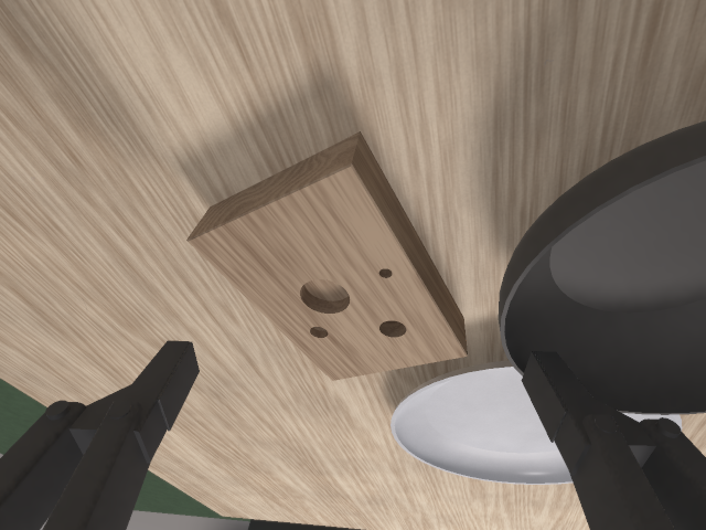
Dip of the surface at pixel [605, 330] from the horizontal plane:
36°
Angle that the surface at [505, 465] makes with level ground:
30°
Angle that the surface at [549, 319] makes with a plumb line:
49°
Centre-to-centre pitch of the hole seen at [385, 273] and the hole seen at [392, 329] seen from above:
2.9 centimetres
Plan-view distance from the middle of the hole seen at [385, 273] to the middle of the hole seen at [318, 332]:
4.4 centimetres
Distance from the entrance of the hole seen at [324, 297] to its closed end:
0.6 centimetres
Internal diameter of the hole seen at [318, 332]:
0.7 centimetres
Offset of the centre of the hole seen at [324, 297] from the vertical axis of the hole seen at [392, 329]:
2.9 centimetres
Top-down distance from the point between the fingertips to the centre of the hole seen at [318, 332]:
2.8 centimetres
